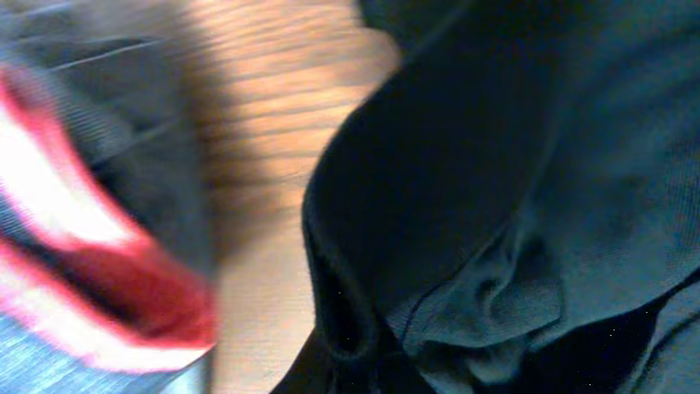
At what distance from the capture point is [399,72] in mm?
172

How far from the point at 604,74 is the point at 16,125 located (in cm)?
22.2

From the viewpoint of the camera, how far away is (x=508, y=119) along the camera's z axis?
6.35 inches

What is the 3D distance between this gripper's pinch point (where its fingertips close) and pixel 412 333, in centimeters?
11.0

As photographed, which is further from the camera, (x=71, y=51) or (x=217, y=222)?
(x=217, y=222)

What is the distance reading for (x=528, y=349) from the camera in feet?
0.575

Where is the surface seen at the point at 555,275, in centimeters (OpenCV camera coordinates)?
(9.6, 3.7, 16.7)

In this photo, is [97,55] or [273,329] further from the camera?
[273,329]

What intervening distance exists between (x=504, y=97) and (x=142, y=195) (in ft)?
0.591

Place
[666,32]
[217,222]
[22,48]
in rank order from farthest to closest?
[217,222] > [22,48] > [666,32]

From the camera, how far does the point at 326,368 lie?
0.062 metres

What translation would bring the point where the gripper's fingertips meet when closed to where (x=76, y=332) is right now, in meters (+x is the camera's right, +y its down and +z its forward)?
(-0.093, 0.012, 0.024)

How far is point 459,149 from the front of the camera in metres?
0.170

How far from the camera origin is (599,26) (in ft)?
0.469

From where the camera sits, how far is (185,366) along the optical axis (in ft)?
0.465

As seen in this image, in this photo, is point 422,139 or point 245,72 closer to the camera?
point 422,139

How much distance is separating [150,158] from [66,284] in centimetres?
7.8

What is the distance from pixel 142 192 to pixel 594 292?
0.727 feet

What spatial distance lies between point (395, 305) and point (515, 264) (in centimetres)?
6.5

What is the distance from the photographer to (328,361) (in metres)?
0.064

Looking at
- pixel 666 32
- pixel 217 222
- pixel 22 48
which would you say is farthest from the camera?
pixel 217 222

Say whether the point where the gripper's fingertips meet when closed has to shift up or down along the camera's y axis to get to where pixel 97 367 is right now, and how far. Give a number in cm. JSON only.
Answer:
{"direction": "down", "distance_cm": 2.6}

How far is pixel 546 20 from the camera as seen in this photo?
5.87 inches

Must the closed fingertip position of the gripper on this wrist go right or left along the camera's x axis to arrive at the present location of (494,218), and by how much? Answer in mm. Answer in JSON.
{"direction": "right", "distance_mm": 70}

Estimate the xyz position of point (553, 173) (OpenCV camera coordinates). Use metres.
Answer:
(0.092, -0.011, 0.161)

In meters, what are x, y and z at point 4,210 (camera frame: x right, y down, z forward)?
(-0.118, 0.004, 0.119)

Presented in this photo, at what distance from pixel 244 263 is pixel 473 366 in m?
0.145
